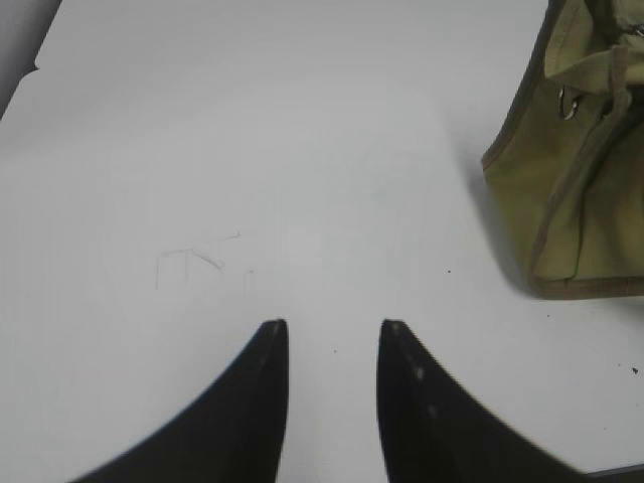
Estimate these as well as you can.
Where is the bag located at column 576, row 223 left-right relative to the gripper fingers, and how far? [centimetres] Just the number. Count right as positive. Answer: 17
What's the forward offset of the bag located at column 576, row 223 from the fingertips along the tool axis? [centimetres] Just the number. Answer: 23
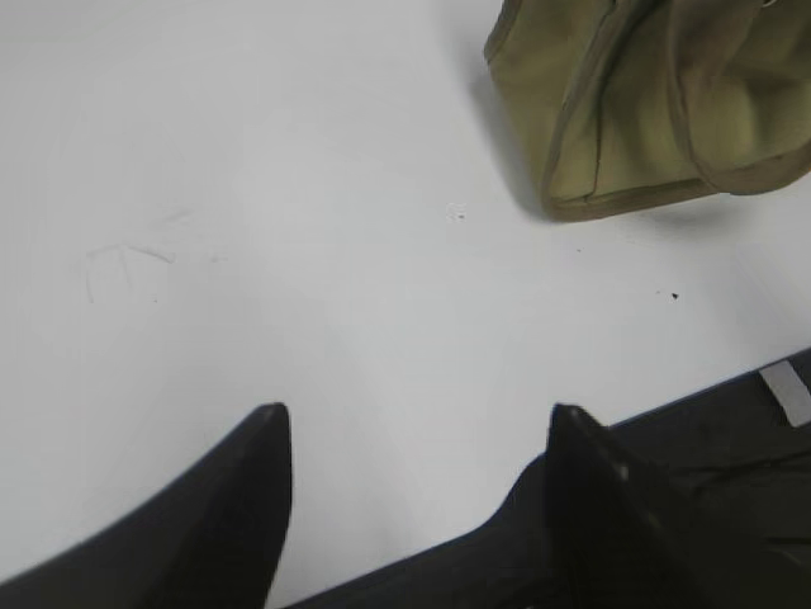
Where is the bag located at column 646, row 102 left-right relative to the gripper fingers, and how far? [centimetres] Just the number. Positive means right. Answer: 13
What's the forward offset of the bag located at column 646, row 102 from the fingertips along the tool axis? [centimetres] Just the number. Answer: 26
